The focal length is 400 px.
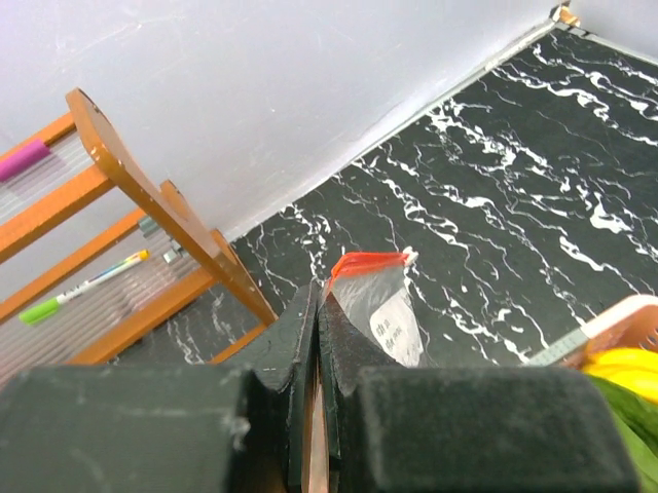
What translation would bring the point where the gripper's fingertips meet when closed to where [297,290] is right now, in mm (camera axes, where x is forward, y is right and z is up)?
(360, -28, -33)

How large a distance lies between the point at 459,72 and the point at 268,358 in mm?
651

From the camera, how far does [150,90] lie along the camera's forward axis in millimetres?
430

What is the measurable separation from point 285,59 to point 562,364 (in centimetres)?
43.1

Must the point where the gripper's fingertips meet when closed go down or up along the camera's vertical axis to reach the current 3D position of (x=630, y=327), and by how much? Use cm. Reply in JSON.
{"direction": "down", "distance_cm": 4.6}

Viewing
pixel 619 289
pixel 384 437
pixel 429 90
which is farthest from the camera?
pixel 429 90

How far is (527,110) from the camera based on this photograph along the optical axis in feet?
1.818

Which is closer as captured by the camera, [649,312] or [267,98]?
[649,312]

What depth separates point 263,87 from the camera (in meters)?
0.489

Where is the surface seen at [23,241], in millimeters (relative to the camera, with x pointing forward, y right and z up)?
(245, -184, 5)

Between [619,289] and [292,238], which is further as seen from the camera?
[292,238]

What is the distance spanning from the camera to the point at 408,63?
22.44 inches

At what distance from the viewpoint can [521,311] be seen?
416 mm

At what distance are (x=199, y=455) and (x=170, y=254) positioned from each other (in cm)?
38.1

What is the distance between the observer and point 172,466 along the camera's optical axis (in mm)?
28

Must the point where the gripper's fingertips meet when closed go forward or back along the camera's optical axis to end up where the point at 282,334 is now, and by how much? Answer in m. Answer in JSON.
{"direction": "back", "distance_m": 0.050}

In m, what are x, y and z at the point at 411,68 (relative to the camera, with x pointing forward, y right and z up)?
(0.578, 0.130, 0.261)

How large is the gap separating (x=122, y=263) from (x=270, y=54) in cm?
28.8

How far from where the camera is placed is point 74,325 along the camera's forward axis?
376mm

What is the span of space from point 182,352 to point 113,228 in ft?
0.590

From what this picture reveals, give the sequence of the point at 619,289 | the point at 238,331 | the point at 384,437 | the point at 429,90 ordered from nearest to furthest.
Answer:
1. the point at 384,437
2. the point at 619,289
3. the point at 238,331
4. the point at 429,90

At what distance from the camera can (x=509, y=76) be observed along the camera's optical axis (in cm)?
59.8

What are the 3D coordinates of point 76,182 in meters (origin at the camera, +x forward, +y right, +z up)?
(0.252, -0.155, 0.042)

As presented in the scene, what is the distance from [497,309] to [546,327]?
0.159 feet

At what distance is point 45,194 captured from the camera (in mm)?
269

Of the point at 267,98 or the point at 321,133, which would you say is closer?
the point at 267,98

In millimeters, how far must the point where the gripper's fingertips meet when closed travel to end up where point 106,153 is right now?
174
